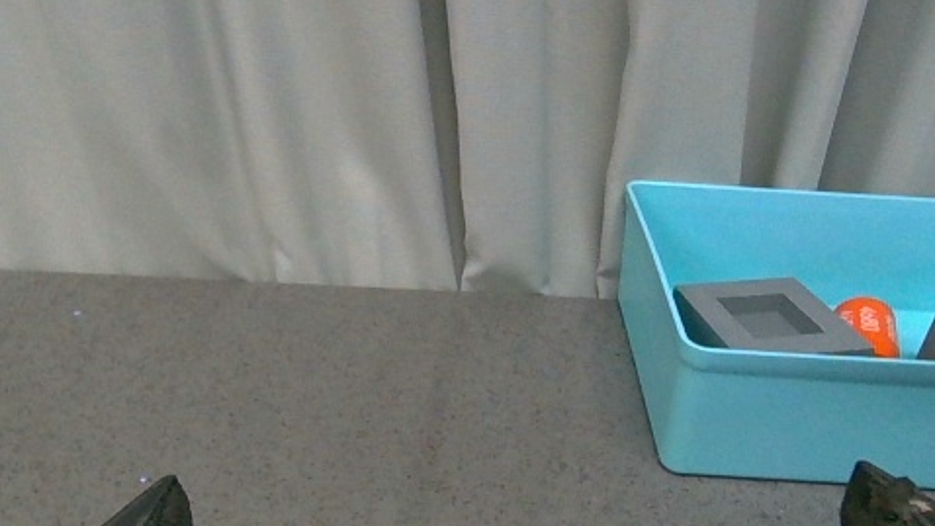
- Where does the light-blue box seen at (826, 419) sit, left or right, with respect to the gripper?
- Right
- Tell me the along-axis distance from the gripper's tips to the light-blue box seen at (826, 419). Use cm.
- 29.3 cm
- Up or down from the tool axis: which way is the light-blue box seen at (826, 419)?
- Down
